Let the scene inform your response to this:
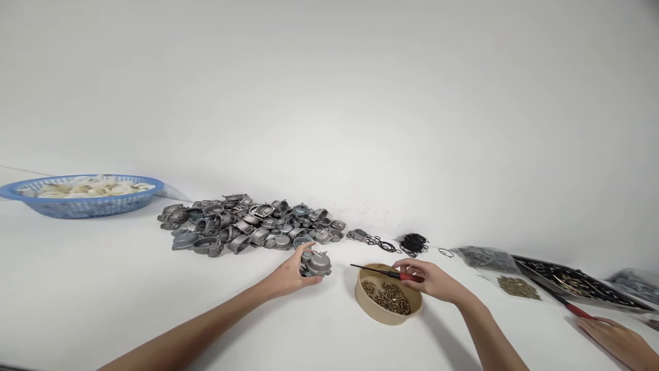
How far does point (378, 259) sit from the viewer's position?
1.749 ft

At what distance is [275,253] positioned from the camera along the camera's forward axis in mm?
469

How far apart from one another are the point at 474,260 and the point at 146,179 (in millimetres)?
1326

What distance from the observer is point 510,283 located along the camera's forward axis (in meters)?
0.552

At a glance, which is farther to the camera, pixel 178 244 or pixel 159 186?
pixel 159 186

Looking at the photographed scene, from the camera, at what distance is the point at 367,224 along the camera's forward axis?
670 millimetres

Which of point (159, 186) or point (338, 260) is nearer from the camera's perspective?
point (338, 260)

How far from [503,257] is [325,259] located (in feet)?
2.451

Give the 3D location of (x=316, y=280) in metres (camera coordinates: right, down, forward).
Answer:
(-0.026, 0.267, 0.337)

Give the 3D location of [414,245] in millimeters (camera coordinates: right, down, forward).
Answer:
(333, 311, 621)

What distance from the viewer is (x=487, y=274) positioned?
58.2 cm

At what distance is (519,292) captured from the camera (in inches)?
20.20

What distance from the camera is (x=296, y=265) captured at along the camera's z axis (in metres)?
0.338

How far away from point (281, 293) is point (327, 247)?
27.2cm

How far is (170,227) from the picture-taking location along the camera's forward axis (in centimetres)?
47.4

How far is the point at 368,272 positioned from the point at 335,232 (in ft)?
0.676

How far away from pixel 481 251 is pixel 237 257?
2.925 feet

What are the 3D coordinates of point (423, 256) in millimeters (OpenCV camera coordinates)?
(355, 359, 599)

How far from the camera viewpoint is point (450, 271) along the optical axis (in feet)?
1.799

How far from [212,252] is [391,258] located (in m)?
0.547
